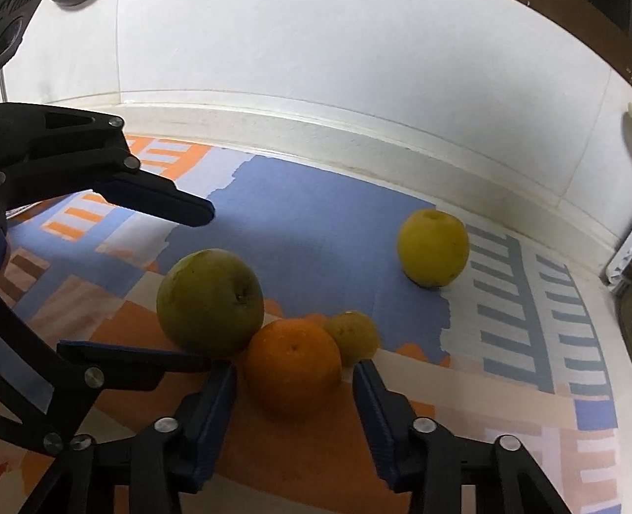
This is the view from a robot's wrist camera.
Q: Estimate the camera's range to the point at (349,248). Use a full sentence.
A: The distance between the lens and the point at (349,248) is 0.212 m.
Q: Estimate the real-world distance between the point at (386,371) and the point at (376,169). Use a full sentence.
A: Between the point at (386,371) and the point at (376,169), the distance is 0.223 m.
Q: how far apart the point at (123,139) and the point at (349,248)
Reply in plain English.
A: Straight-line distance, the point at (123,139) to the point at (349,248): 0.157 m.
